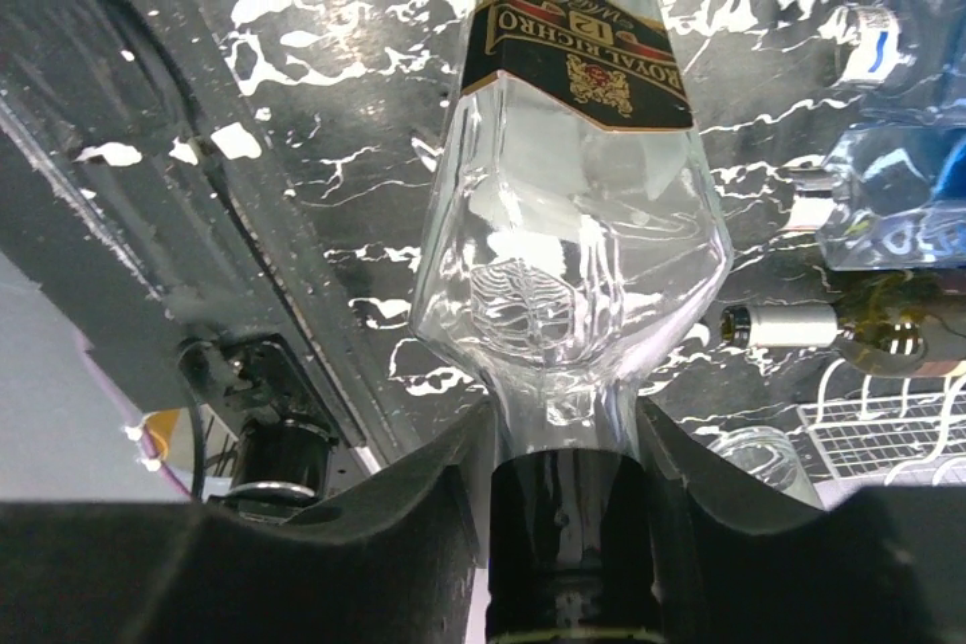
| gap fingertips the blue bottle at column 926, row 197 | 24.4 cm |
